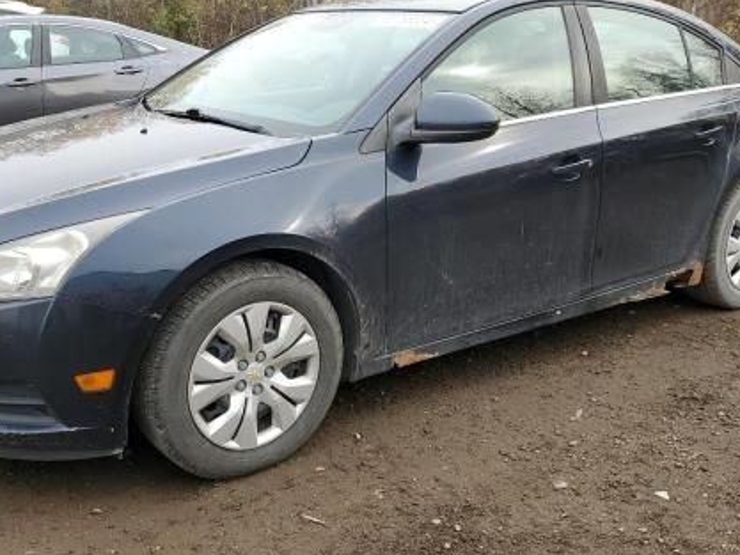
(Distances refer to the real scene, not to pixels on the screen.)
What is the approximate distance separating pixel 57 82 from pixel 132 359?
6181 mm

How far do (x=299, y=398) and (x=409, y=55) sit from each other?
1.39 meters

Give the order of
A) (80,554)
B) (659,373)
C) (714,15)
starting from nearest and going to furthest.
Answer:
1. (80,554)
2. (659,373)
3. (714,15)

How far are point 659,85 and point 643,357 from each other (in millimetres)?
1257

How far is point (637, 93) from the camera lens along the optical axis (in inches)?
168

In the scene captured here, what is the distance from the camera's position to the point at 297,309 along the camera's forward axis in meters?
3.14

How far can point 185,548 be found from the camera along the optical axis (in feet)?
9.08

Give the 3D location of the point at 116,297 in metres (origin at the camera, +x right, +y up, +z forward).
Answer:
(-0.76, -0.06, 2.77)

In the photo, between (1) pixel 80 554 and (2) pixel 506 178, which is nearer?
(1) pixel 80 554

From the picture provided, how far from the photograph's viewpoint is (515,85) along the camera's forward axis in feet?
12.7

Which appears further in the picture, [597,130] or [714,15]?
[714,15]

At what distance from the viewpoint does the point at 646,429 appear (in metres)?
3.62

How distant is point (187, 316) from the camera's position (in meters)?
2.90

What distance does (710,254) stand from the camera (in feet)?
15.4

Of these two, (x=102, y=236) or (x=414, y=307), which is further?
(x=414, y=307)

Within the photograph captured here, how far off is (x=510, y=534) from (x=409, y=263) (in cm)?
104

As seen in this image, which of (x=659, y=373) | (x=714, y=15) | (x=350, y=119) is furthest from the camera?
(x=714, y=15)

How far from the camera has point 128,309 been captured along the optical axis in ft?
9.14

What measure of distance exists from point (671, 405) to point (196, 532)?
202 cm

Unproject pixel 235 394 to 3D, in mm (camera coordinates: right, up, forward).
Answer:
(-443, -384, 3062)

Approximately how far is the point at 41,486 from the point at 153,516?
0.45 meters

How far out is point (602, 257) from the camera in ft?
13.5

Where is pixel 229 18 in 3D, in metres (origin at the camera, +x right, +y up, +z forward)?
(-3.79, 7.01, 24.93)
